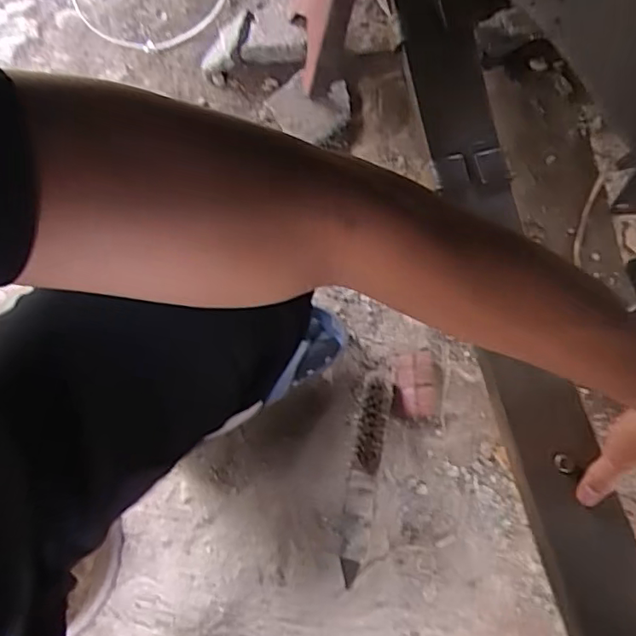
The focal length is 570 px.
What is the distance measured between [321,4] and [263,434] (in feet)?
1.784

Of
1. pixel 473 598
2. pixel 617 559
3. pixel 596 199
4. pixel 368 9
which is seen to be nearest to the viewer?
pixel 617 559

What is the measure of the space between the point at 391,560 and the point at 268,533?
0.472 ft

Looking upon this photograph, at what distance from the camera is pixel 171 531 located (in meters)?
0.677

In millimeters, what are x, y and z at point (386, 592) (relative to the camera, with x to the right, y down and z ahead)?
(77, 306, 639)

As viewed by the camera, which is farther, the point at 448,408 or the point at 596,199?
the point at 596,199

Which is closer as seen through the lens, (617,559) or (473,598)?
(617,559)

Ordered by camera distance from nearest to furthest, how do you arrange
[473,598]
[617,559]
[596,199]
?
[617,559] < [473,598] < [596,199]

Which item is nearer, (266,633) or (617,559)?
(617,559)

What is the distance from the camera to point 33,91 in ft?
0.674

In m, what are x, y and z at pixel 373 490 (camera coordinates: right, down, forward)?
(0.064, 0.197, 0.652)

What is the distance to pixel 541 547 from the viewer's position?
44.1cm

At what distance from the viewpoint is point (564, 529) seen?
431mm

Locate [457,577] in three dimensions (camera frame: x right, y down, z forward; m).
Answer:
(0.155, 0.287, 0.631)

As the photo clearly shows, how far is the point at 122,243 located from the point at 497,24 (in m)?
0.808

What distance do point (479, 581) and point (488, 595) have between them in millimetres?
16

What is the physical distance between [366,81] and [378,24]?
0.117 m

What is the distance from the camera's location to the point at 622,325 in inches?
11.32

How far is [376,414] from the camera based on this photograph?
64.7cm

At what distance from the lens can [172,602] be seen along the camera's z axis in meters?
0.660

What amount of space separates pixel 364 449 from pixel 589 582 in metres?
0.271

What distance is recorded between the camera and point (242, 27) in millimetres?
851

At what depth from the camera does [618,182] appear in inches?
30.31
